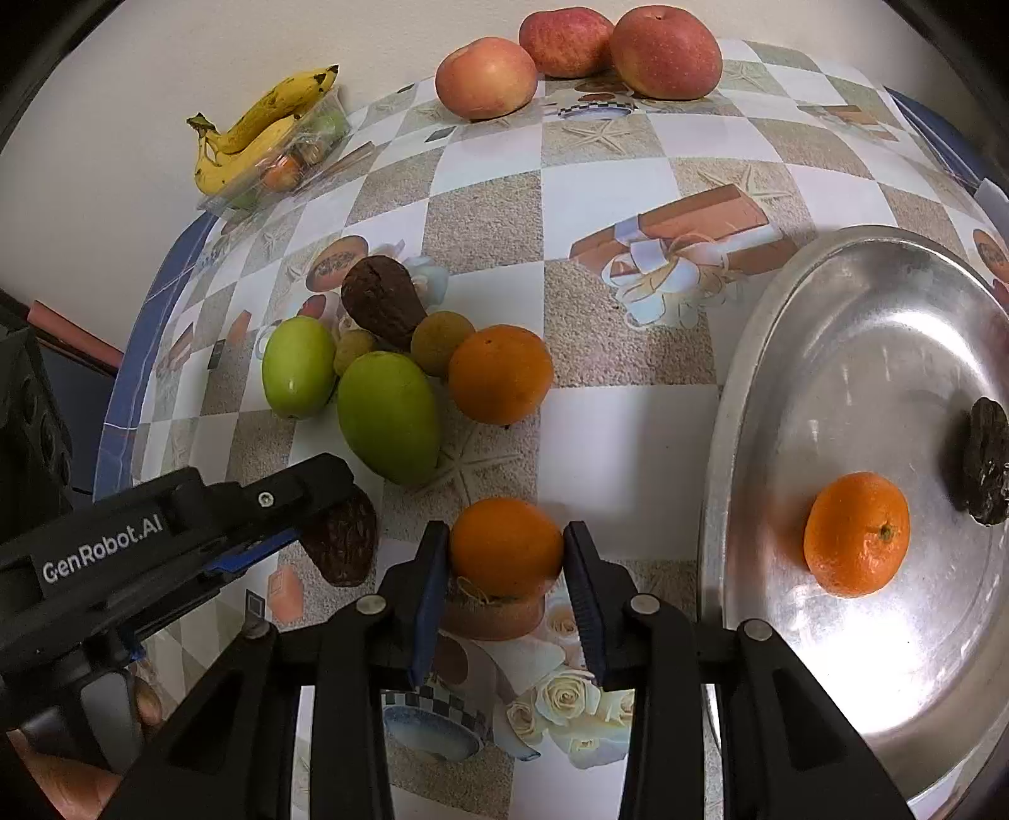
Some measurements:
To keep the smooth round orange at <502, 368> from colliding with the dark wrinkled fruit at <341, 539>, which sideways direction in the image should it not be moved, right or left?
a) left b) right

a) left

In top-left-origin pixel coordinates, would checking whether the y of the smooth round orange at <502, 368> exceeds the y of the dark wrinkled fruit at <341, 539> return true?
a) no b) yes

a) no

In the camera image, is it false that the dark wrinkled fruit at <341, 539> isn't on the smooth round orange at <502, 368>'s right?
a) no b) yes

a) no

